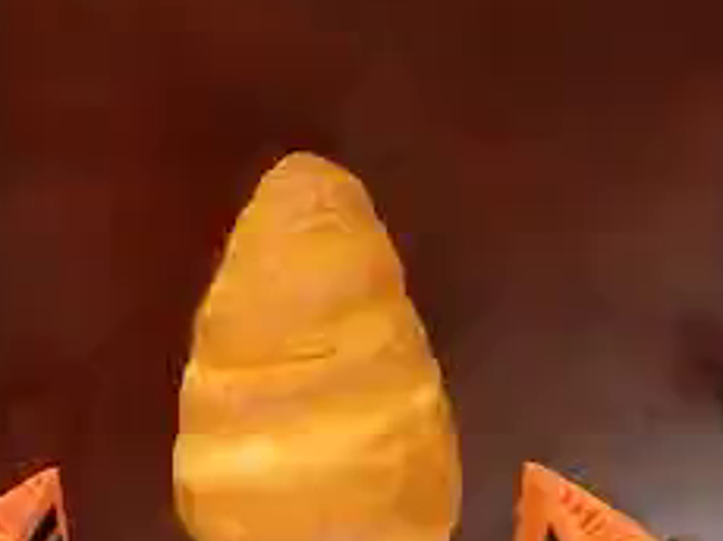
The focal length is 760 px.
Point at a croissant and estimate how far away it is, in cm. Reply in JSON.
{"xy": [312, 460], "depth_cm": 16.2}
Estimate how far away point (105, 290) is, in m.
0.189
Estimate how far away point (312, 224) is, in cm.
16.4
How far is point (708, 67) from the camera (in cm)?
19.6
